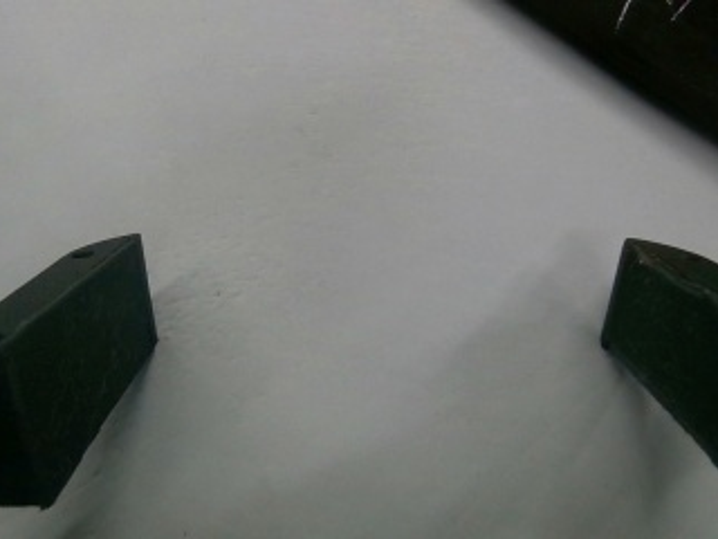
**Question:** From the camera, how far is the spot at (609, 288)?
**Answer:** 106 mm

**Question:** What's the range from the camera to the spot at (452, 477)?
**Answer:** 88 mm

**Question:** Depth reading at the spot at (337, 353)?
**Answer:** 97 mm

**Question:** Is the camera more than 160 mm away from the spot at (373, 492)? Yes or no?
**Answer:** No

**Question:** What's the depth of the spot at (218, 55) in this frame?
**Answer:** 128 mm

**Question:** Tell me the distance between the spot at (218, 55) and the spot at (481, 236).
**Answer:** 83 mm

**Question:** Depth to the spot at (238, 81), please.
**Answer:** 124 mm

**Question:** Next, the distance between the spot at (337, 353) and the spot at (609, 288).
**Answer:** 60 mm

